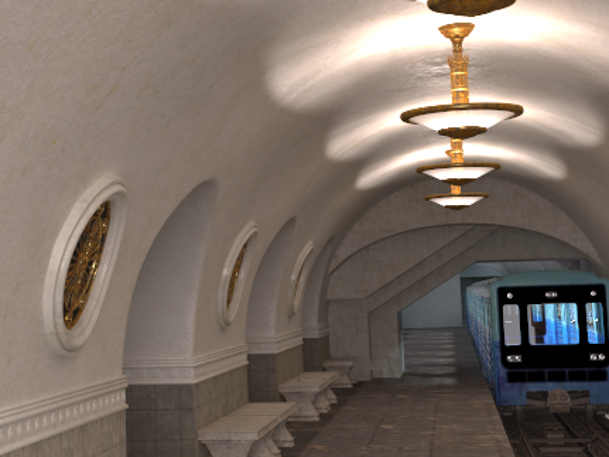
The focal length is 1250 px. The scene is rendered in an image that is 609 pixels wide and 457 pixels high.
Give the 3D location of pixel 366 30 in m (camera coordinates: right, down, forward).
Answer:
(0.50, -1.59, 10.03)

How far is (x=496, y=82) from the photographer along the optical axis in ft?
44.3

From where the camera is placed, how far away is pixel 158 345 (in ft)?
41.3

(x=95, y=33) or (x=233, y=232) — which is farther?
(x=233, y=232)

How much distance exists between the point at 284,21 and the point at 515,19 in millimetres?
2448

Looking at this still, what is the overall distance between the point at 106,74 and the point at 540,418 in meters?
24.1

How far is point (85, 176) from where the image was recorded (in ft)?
25.3

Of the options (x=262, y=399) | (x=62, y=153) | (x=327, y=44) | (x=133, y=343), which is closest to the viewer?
(x=62, y=153)

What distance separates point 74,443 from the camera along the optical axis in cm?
850

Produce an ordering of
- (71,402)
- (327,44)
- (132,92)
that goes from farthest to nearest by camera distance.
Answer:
(327,44), (71,402), (132,92)

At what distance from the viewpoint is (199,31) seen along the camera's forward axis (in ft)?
25.2

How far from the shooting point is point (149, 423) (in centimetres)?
1256

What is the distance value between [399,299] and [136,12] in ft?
69.2

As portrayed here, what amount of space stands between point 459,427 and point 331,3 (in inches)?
375

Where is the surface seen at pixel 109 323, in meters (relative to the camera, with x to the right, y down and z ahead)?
(-1.46, 0.71, 9.34)

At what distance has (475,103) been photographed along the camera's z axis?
10.0 meters

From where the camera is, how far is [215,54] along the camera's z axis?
8328 millimetres

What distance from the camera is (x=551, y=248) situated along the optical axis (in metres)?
27.0

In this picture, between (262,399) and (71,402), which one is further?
(262,399)

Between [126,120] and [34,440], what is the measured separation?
2041 mm

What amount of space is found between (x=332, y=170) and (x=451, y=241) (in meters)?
9.33

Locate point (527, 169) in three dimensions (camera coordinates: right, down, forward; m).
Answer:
(3.70, -1.01, 21.30)
